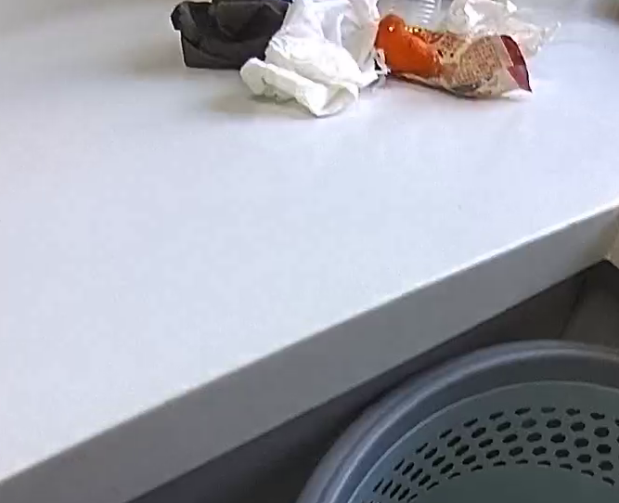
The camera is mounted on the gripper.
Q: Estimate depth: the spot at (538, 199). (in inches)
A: 9.2
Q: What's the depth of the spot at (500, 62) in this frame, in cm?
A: 31.4
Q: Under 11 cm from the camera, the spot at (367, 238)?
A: no
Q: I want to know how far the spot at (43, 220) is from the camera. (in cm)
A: 21.3
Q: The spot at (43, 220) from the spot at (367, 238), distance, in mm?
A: 128
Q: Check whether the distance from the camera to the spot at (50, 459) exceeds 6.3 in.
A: no
